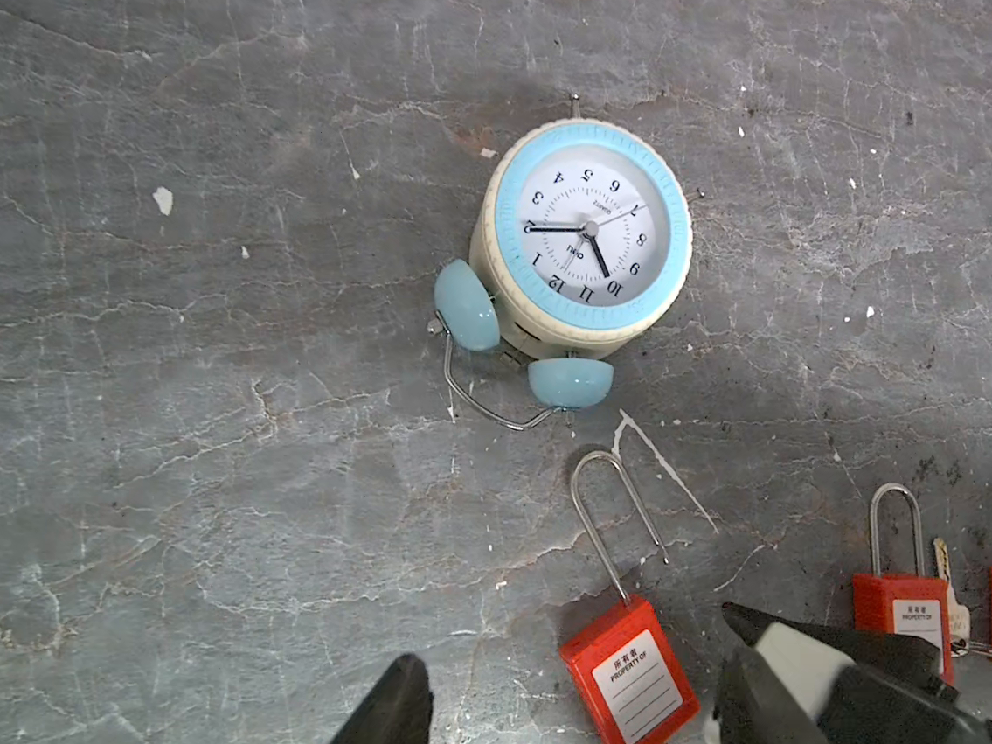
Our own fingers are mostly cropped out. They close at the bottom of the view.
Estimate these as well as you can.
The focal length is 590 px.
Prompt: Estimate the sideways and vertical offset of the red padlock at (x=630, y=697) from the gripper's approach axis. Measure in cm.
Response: 2.3 cm right / 12.4 cm down.

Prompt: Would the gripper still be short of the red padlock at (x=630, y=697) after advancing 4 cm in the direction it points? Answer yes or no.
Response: Yes.

